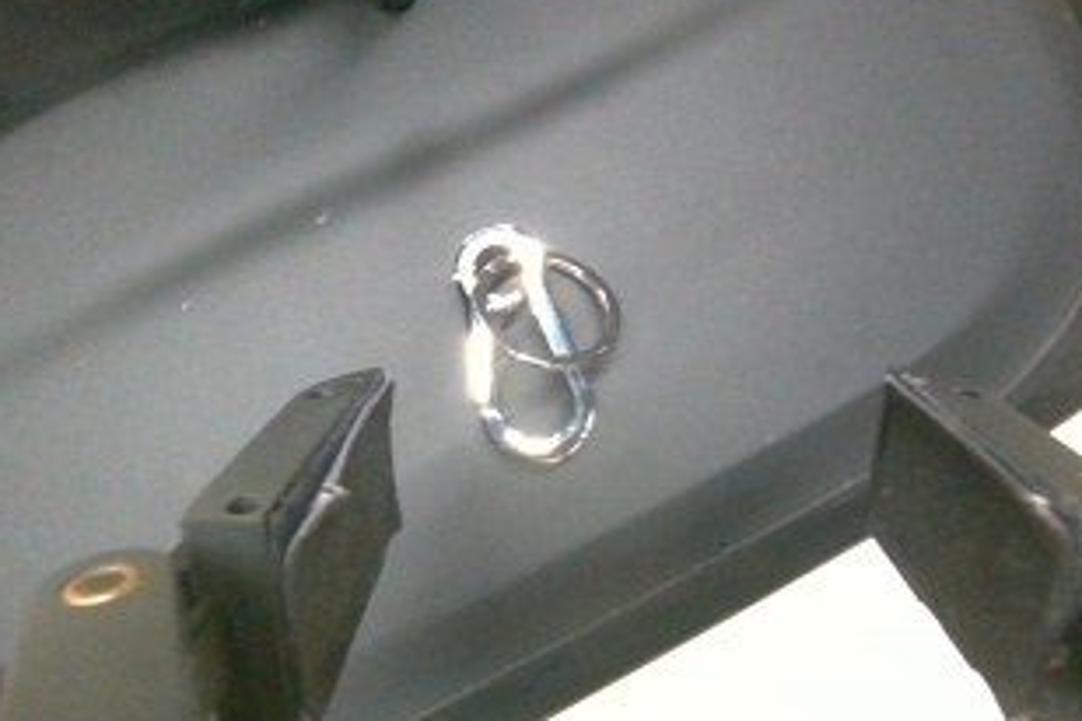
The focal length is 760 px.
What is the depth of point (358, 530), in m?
0.089
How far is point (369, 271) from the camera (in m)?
0.159
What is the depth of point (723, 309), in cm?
16.6
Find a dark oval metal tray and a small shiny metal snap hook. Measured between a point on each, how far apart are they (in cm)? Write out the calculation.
Dark oval metal tray: pixel (873, 155), depth ≈ 17.4 cm
Small shiny metal snap hook: pixel (502, 257), depth ≈ 16.2 cm
Gap in the image plane ≈ 8.8 cm
Depth gap = 17.4 - 16.2 = 1.2 cm
Distance = sqrt(gap in the image plane^2 + depth gap^2) = sqrt(8.8^2 + 1.2^2) = 8.9 cm
